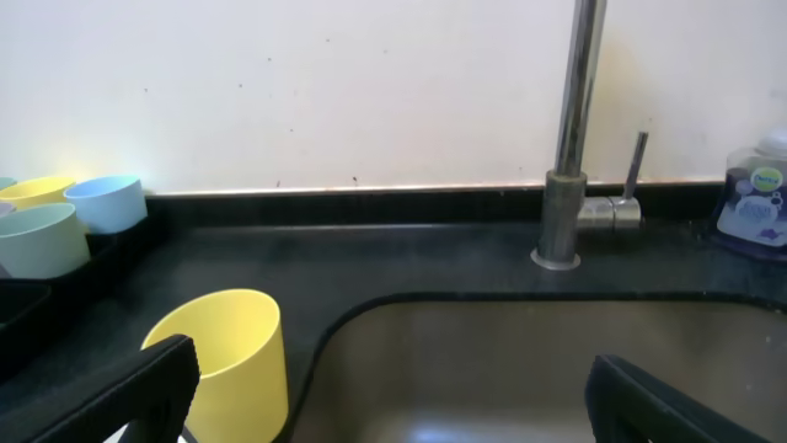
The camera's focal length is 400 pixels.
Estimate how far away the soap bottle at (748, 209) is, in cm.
42.3
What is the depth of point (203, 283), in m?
0.439
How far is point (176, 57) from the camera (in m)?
0.465
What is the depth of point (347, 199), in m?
0.512
